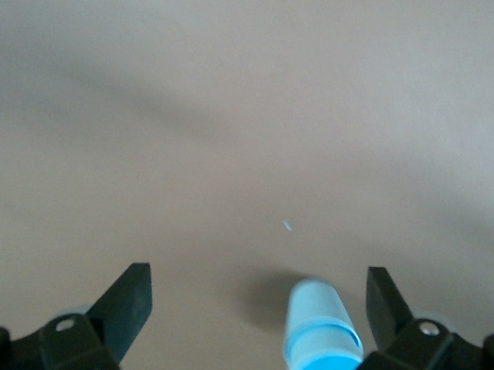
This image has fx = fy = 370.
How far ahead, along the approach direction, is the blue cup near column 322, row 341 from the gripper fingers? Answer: Still 15.7 centimeters.
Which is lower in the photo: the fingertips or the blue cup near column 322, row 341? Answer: The blue cup near column 322, row 341 is lower in the photo.
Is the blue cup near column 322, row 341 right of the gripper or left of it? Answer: My answer: right.
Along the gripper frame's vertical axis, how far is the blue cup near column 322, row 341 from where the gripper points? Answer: About 12.9 centimeters down.
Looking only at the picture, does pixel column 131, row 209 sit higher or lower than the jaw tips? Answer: In the picture, pixel column 131, row 209 appears higher than the jaw tips.
